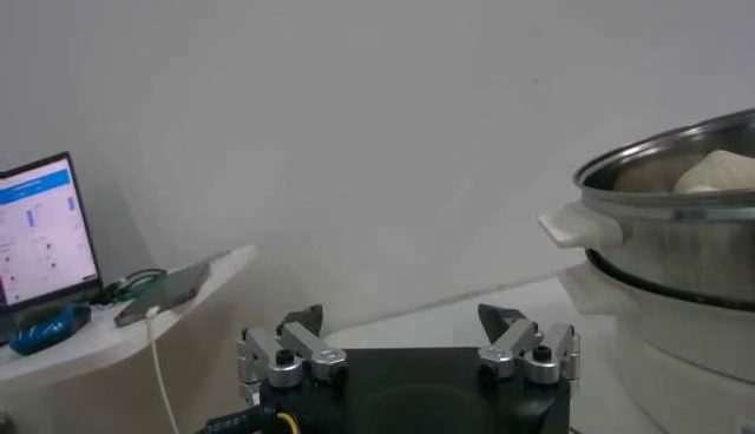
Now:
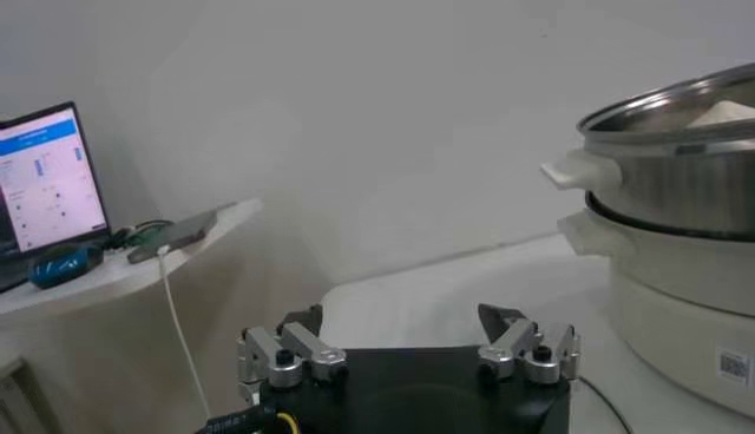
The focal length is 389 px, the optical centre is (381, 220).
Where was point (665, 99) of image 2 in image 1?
[660, 146]
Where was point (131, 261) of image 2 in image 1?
[118, 324]
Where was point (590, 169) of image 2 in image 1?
[590, 227]
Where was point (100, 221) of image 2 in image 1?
[91, 271]
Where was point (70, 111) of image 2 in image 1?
[64, 161]
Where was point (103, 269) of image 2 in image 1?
[89, 330]
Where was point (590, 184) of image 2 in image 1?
[590, 242]
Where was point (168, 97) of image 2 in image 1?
[163, 145]
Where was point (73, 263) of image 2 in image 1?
[58, 326]
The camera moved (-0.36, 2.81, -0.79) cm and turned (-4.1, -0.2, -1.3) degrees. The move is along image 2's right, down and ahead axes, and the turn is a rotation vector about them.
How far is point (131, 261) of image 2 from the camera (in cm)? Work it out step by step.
Same point in image 1: (118, 324)
Lens distortion: small
With the camera's turn undone = (118, 324) rotated by (4.1, 0.2, 1.3) degrees = (122, 289)
Shift in y = 289 - 261 = 28 px
Pixels from centre = 289 - 220 = 69 px
Depth = (focal length * move down - pixels from centre * move ahead) / shift = (389 * 2.81 - 69 * (-0.79)) / 28 = (1093.09 - (-54.51)) / 28 = 1147.6 / 28 = 41.0 cm
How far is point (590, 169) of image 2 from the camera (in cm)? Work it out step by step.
Same point in image 1: (590, 227)
Lens distortion: small
With the camera's turn undone = (590, 227) rotated by (4.1, 0.2, 1.3) degrees = (592, 204)
Shift in y = 204 - 169 = 35 px
Pixels from centre = 204 - 220 = -16 px
Depth = (focal length * move down - pixels from centre * move ahead) / shift = (389 * 2.81 - (-16) * (-0.79)) / 35 = (1093.09 - 12.64) / 35 = 1080.45 / 35 = 30.9 cm
